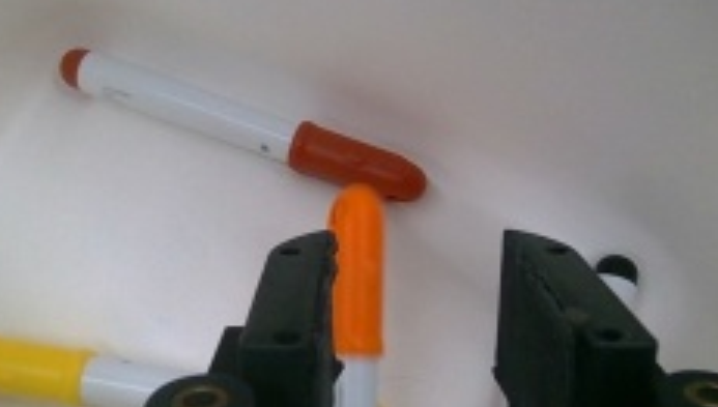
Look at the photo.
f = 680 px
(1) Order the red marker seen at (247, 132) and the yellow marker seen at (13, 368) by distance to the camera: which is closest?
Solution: I'd say the yellow marker.
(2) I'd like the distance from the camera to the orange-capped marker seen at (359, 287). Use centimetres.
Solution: The depth is 20.9 centimetres.
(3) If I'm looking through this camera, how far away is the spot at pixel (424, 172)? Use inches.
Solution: 9.3 inches or so.
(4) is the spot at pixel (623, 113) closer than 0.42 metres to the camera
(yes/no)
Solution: Yes
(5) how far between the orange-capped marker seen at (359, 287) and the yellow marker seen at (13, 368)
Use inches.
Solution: 4.2 inches
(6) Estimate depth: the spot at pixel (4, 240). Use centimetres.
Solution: The spot at pixel (4, 240) sits about 22.4 centimetres away.
